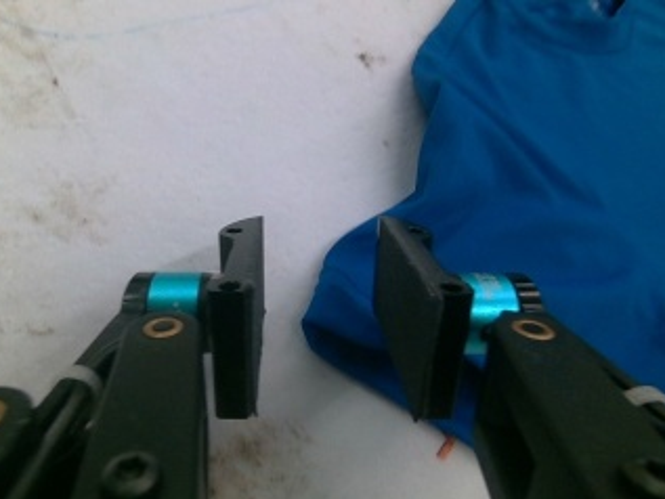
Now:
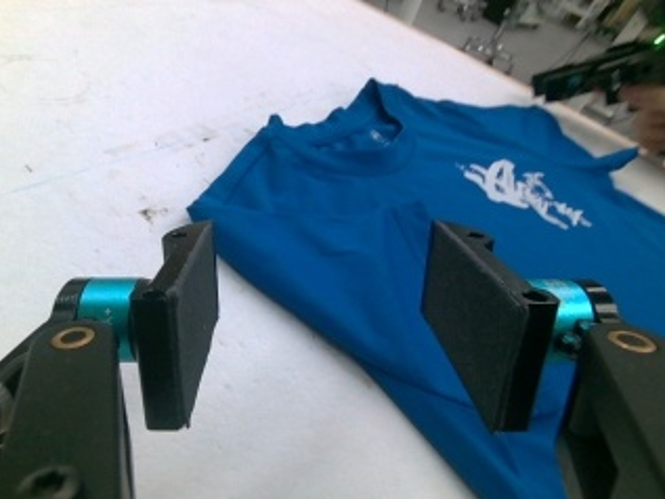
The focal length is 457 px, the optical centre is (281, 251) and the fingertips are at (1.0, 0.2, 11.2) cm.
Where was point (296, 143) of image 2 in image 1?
[515, 1]
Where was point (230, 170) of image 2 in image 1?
[448, 21]
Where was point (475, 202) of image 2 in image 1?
out of view
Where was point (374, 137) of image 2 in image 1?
[593, 7]
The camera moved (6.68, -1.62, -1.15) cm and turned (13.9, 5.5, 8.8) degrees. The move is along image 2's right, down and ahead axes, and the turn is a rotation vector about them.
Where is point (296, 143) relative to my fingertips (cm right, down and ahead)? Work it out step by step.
In image 1: (515, 1)
Lens distortion: small
Without the rotation = (515, 1) rotated by (-13.9, -5.5, -8.8) degrees = (415, 112)
Disparity in x = 415 - 296 = 119 px
Pixels from centre = 415 - 281 = 134 px
Depth = (focal length * move right - pixels from centre * move ahead) / disparity = (457 * 6.68 - 134 * (-1.15)) / 119 = (3052.76 - (-154.1)) / 119 = 3206.86 / 119 = 26.9 cm
Right of the camera = (x - centre x) * depth / focal length = (296 - 281) * 26.9 / 457 = 0.9 cm
Down from the camera = (y - centre y) * depth / focal length = (143 - 251) * 26.9 / 457 = -6.4 cm
Offset = (right, down, depth) - fingertips = (0.9, -6.4, 26.9) - (1.0, 0.2, 11.2) = (-0.1, -6.6, 15.7) cm
Between the fingers? no
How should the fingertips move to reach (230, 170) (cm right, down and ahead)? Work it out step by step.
In image 1: (448, 21)
Lens distortion: small
Without the rotation = (448, 21) rotated by (-13.9, -5.5, -8.8) degrees = (363, 134)
Disparity in x = 363 - 230 = 133 px
Pixels from centre = 363 - 281 = 82 px
Depth = (focal length * move right - pixels from centre * move ahead) / disparity = (457 * 6.68 - 82 * (-1.15)) / 133 = (3052.76 - (-94.3)) / 133 = 3147.06 / 133 = 23.7 cm
Right of the camera = (x - centre x) * depth / focal length = (230 - 281) * 23.7 / 457 = -2.6 cm
Down from the camera = (y - centre y) * depth / focal length = (170 - 251) * 23.7 / 457 = -4.2 cm
Offset = (right, down, depth) - fingertips = (-2.6, -4.2, 23.7) - (1.0, 0.2, 11.2) = (-3.6, -4.4, 12.5) cm
Between the fingers? no
